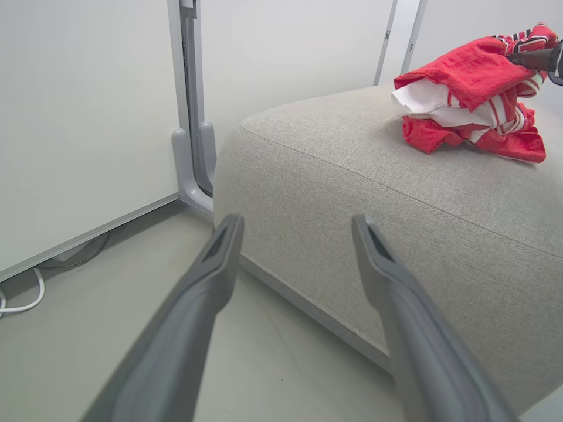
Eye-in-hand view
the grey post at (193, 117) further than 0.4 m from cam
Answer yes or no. yes
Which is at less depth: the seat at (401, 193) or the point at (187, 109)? the seat at (401, 193)
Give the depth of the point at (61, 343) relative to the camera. about 50.0 cm
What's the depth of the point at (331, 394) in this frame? about 45.2 cm
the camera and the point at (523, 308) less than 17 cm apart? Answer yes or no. no
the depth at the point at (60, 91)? about 47.8 cm
